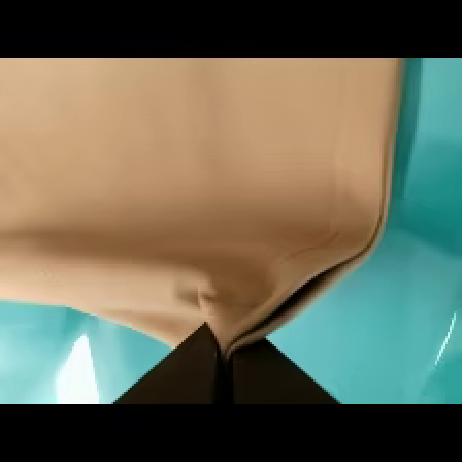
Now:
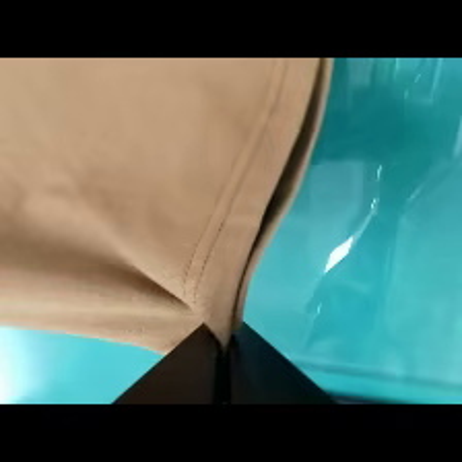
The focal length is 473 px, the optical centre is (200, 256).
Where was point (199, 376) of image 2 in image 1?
on the gripper
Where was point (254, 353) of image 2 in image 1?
on the gripper
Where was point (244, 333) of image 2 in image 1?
on the gripper
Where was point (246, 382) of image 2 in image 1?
on the gripper
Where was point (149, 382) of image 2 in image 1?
on the gripper
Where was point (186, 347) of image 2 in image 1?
on the gripper
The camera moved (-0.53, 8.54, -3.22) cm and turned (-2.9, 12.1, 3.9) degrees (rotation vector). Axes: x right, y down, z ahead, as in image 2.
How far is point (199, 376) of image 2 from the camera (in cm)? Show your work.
Match in image 1: it moves with the camera, so can't triangulate
Depth ≈ 11.7 cm
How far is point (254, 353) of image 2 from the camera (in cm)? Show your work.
Match in image 1: it moves with the camera, so can't triangulate
Depth ≈ 13.3 cm
